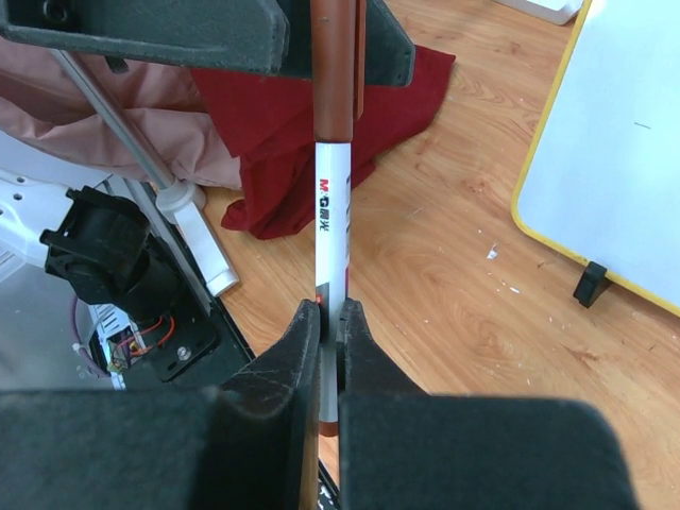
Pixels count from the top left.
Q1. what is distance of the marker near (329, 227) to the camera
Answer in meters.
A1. ~0.132 meters

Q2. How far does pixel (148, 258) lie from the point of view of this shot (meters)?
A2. ~0.465 meters

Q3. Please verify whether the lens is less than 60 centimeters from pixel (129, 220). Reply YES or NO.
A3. YES

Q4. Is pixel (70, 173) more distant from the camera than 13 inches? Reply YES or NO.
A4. YES

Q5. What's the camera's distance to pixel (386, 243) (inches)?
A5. ~17.9 inches

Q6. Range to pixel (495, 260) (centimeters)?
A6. ~40.0 centimeters

